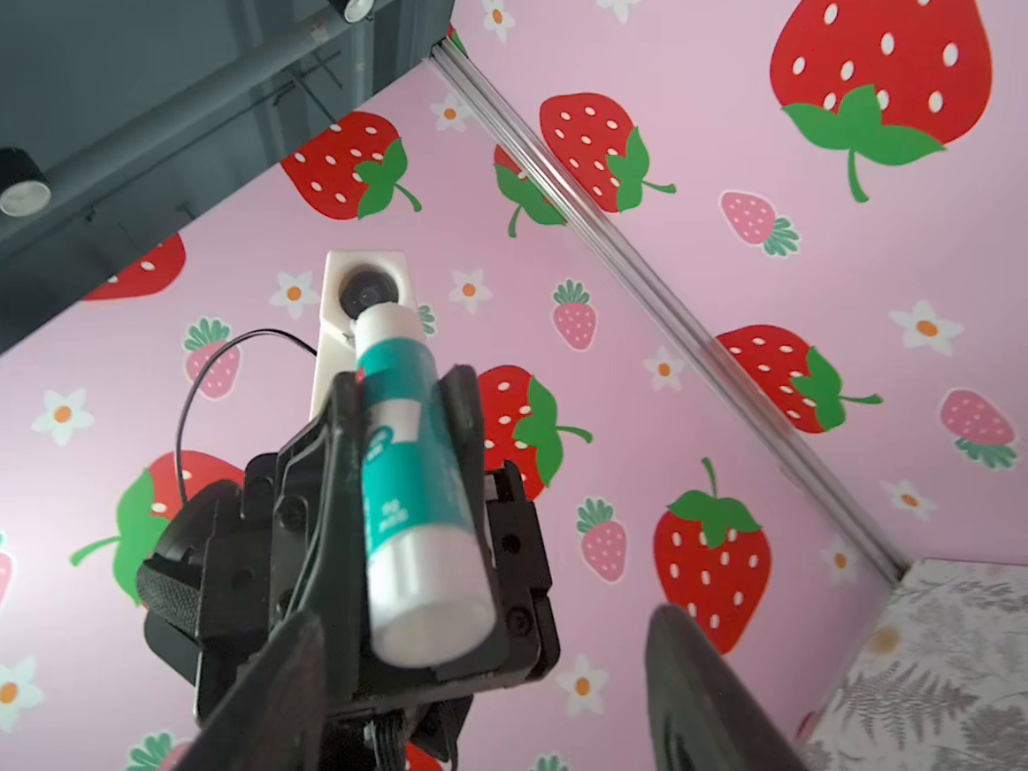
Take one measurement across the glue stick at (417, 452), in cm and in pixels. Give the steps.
Physical size ≈ 8.2 cm
Edges: (404, 306), (437, 664)
Apparent size = √((437 − 404)² + (664 − 306)²) = 360 px
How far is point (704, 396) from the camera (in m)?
0.87
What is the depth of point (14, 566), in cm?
65.5
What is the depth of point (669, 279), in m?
0.86
